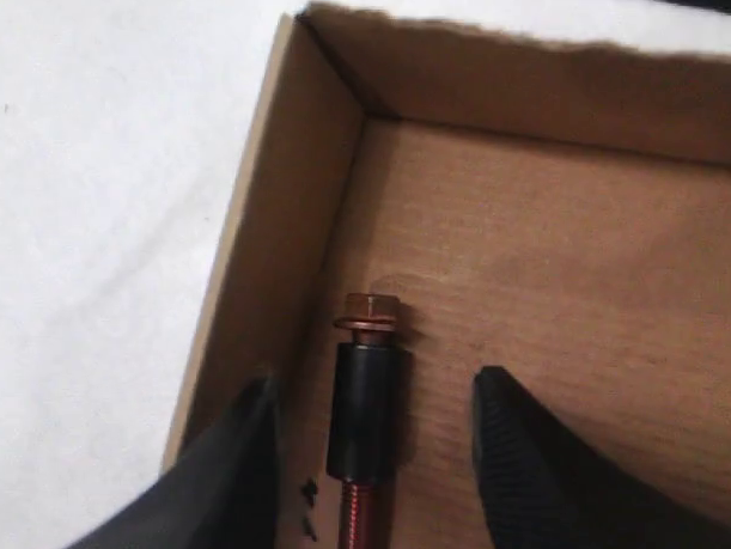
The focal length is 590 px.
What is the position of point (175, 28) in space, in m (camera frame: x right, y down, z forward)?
(-0.071, -0.092, 0.218)

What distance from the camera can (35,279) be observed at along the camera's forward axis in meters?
0.227

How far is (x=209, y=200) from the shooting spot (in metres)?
0.211

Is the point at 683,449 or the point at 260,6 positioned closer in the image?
the point at 683,449

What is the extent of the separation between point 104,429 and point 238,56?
0.143 meters

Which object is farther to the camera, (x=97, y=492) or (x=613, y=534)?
(x=97, y=492)

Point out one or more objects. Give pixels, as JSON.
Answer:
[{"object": "open cardboard box", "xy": [561, 226]}, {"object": "sleeved bolt", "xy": [366, 407]}]

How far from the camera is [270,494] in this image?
11.4cm

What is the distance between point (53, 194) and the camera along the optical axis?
22.9 centimetres

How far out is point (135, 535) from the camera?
74mm

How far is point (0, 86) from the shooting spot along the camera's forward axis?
23.8cm

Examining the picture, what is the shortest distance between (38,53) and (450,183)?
0.578 ft

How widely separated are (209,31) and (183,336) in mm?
111

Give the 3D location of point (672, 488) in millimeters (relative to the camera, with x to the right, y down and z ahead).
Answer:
(80, 56, 156)

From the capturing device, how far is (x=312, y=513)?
6.98 inches

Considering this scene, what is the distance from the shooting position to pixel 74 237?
224mm

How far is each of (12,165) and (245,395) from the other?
181 mm

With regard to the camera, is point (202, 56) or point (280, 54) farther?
point (202, 56)
